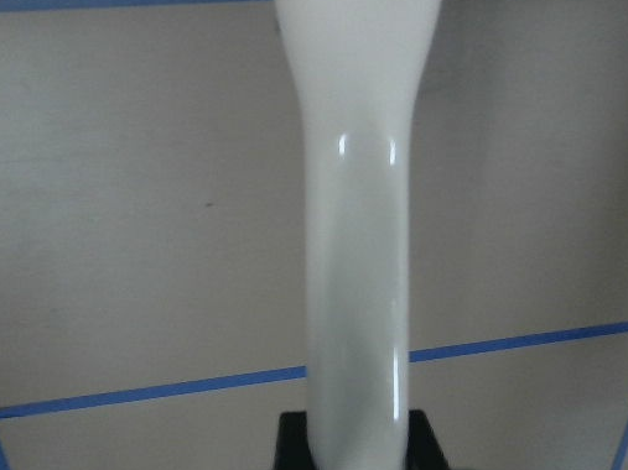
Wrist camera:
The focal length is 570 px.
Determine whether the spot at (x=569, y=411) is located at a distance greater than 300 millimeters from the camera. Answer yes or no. yes
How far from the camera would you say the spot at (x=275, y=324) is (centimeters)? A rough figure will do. 37
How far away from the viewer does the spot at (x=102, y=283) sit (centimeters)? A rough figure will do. 33
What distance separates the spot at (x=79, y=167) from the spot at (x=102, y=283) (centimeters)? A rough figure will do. 7
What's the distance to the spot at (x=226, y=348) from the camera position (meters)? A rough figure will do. 0.37
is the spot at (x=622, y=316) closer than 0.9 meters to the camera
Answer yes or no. yes
